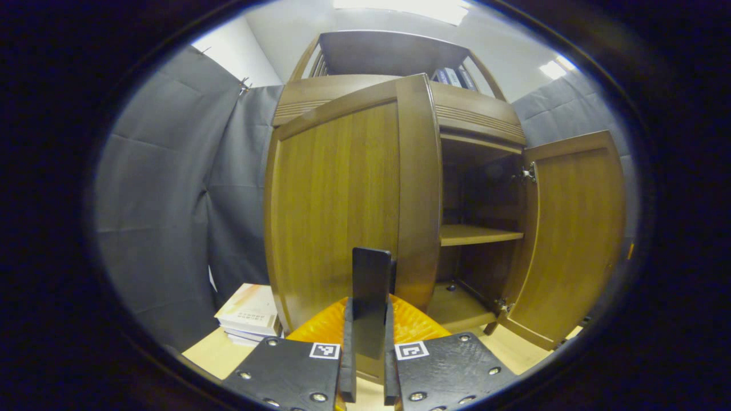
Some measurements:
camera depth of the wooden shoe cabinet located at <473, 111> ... 13 in
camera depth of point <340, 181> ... 7 in
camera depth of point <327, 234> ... 7 in
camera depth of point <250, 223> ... 34 in
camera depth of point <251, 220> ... 34 in
